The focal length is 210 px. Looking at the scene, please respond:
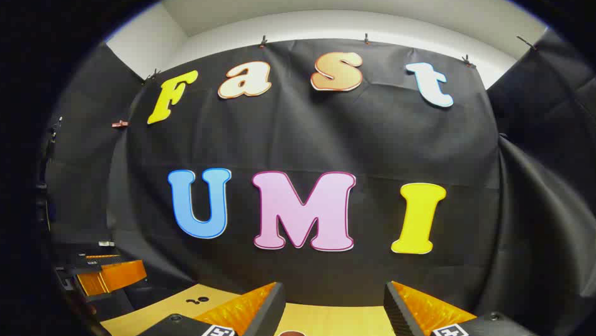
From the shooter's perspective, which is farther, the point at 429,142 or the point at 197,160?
the point at 197,160

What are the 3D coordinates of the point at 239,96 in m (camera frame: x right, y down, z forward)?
(-0.246, -0.333, 0.760)

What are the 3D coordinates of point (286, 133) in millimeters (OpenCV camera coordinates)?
(-44, -136, 707)

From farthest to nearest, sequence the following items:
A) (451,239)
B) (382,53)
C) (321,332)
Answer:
1. (382,53)
2. (451,239)
3. (321,332)

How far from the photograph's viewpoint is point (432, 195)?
0.588 metres

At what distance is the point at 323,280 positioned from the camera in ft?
2.124

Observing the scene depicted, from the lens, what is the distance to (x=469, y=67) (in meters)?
0.586

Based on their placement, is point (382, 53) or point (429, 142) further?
point (382, 53)

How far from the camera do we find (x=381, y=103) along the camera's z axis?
0.657 meters

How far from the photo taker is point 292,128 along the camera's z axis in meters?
0.704

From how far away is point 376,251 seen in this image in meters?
0.618

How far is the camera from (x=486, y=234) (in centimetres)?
51.2

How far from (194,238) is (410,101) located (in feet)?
3.474

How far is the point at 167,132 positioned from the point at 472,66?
57.78 inches

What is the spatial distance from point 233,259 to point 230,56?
1.007m

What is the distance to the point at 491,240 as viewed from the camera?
0.499 m

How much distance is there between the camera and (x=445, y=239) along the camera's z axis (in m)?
0.557

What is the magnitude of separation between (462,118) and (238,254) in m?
1.080

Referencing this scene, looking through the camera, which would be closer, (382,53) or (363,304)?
(363,304)

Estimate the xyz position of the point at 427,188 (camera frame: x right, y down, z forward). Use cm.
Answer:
(44.1, 7.1, 59.5)

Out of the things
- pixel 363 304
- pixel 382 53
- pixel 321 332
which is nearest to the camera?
pixel 321 332

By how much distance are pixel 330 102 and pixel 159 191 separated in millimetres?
836

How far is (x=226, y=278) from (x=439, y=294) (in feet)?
3.056
